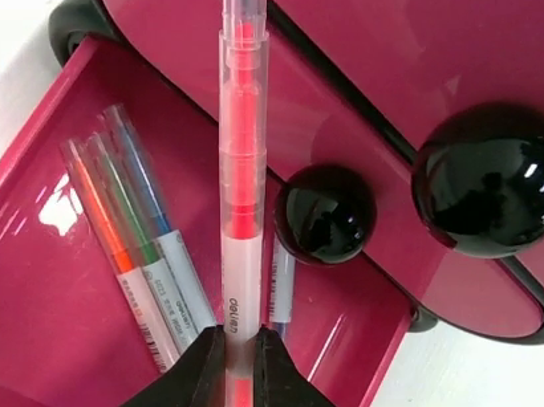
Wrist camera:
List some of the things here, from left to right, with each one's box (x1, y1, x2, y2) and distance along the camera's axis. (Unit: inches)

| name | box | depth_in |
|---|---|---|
| orange marker pen | [62, 139, 179, 371] | 7.8 |
| green marker pen | [88, 133, 198, 353] | 8.2 |
| blue marker pen | [103, 105, 216, 333] | 8.0 |

